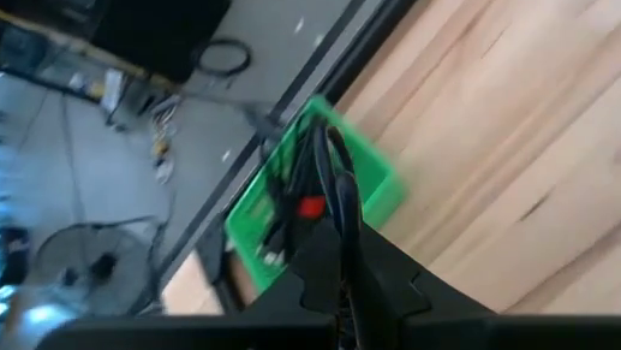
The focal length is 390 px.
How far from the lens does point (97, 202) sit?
9.119 ft

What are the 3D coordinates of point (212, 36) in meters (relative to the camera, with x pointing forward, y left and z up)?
(2.226, 0.567, 0.795)

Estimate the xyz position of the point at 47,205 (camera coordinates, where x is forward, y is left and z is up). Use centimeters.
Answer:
(345.5, 236.0, -26.9)

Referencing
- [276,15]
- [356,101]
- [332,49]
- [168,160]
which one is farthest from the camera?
[168,160]

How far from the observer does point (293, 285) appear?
0.225 ft

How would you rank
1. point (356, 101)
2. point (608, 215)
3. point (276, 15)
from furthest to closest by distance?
point (276, 15) → point (356, 101) → point (608, 215)

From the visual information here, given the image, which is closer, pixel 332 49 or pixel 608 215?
pixel 608 215

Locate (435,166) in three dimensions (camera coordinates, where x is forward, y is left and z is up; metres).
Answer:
(0.311, -0.100, 0.007)

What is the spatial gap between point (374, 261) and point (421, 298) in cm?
1.6

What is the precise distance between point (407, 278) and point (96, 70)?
3.295 metres

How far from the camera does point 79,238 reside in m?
1.939

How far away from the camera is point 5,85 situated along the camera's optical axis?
5085 millimetres

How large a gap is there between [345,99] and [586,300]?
254 mm

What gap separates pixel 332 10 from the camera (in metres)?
1.663

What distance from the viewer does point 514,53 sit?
0.291 metres

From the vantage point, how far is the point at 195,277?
468 mm

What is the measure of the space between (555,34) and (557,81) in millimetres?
37

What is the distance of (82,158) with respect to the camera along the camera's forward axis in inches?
124.18

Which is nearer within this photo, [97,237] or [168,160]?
[97,237]

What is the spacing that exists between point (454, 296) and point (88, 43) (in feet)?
7.428

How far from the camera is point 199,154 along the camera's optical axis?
2075 mm

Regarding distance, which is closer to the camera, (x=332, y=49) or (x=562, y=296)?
(x=562, y=296)

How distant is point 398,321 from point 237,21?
2.285m
